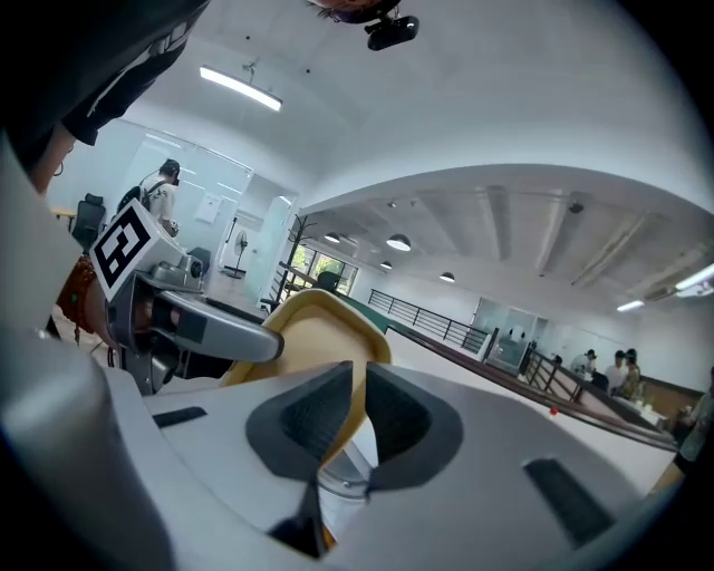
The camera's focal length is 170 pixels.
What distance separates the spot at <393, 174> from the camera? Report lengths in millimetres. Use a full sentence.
Relative to the camera, the spot at <393, 174> sits at a depth of 1300 mm.

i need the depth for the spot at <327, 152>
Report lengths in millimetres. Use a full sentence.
The camera sees the spot at <327, 152> at a depth of 2616 mm.

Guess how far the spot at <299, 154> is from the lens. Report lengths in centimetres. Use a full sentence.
Looking through the camera, the spot at <299, 154> is about 241.1 cm away.

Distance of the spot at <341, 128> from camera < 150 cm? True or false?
False.

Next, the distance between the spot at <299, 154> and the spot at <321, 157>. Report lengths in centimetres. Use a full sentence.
The straight-line distance between the spot at <299, 154> and the spot at <321, 157> is 41.3 cm.

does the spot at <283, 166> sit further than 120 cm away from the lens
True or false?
True.

